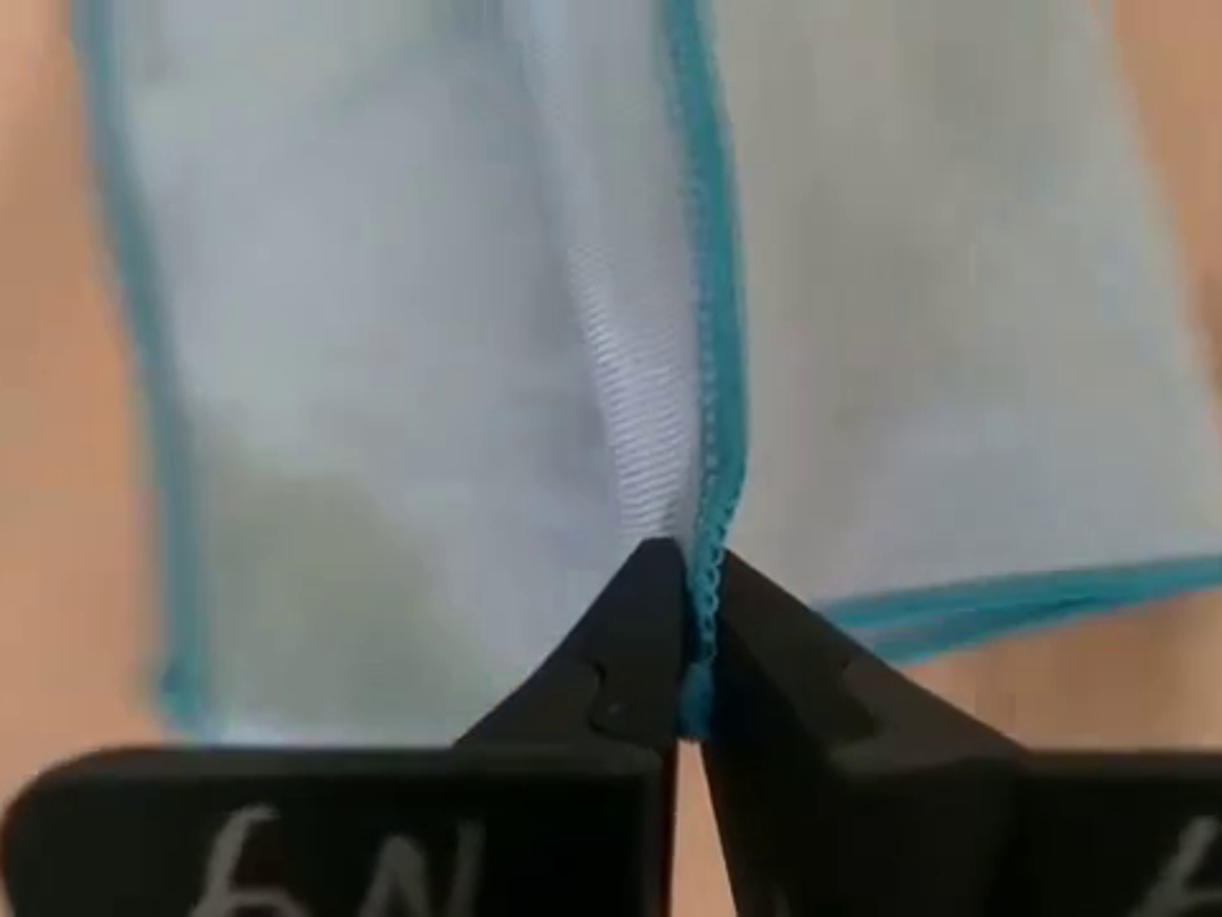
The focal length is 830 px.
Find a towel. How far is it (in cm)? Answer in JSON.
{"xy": [451, 215], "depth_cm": 18.0}
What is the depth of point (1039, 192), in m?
0.179
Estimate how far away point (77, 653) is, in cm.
17.0
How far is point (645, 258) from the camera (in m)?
0.173
